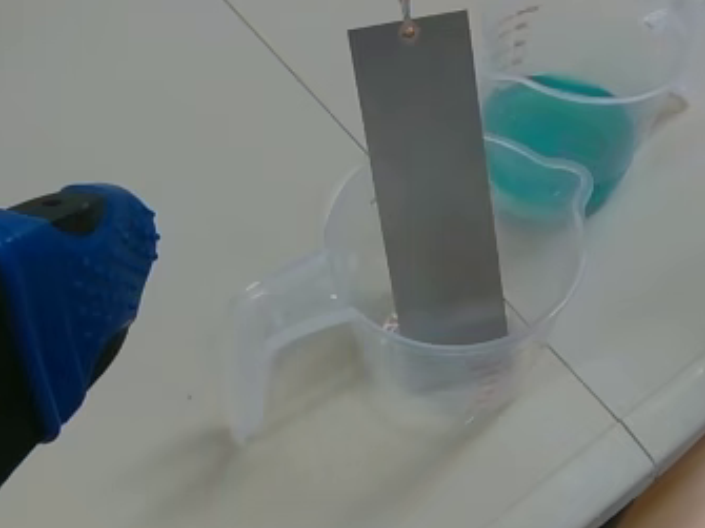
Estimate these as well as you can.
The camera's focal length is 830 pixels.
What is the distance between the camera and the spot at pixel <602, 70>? 16.2in
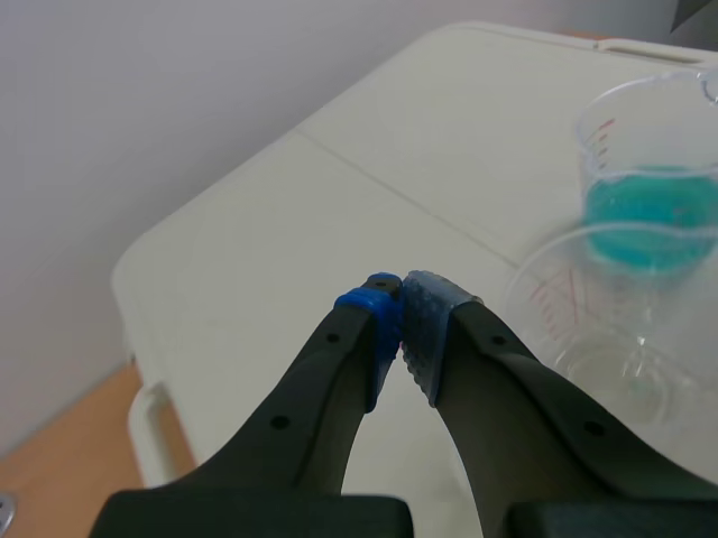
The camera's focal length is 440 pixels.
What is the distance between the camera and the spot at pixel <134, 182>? 23.5in
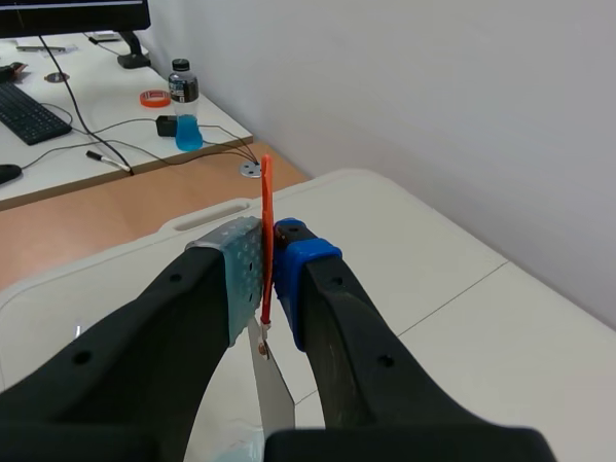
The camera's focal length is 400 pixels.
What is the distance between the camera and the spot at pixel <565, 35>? 19.0in
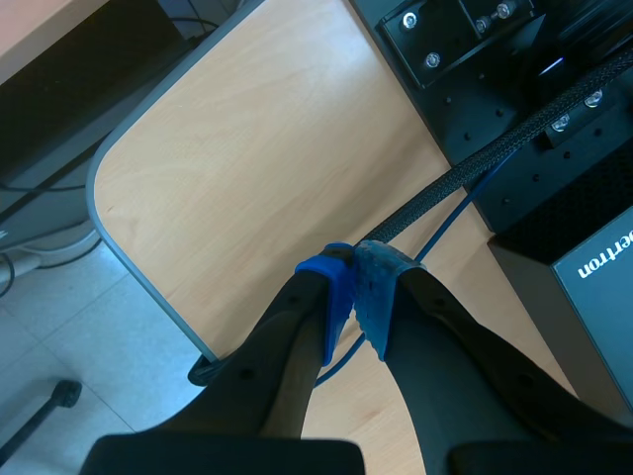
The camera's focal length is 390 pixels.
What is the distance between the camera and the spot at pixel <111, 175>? 10.9in
